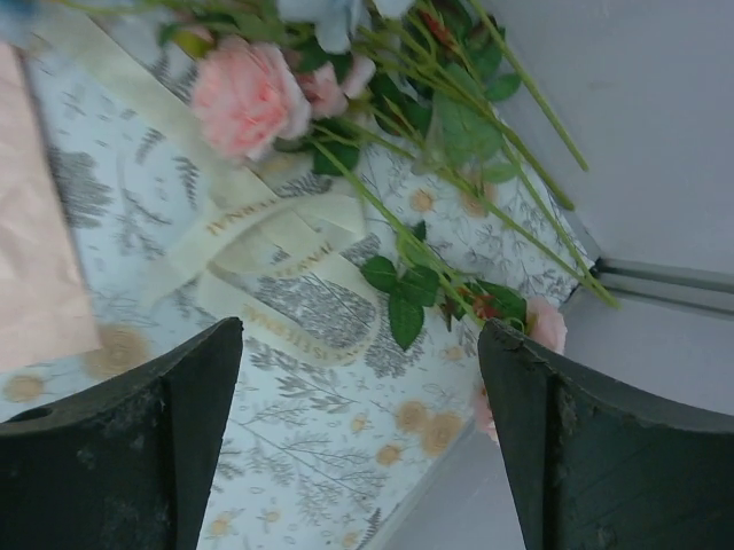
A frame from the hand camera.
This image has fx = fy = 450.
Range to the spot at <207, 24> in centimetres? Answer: The camera is 25.3 cm from the spot at <207, 24>.
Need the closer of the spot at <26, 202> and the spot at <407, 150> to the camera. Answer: the spot at <26, 202>
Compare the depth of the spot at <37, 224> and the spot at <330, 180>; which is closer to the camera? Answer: The spot at <37, 224> is the nearer one.
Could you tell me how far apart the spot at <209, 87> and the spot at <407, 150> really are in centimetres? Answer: Roughly 16.1 cm in a straight line.
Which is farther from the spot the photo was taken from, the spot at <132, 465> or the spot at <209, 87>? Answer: The more distant is the spot at <209, 87>.
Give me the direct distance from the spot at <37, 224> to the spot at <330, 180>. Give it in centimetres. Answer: Estimated: 18.8 cm.
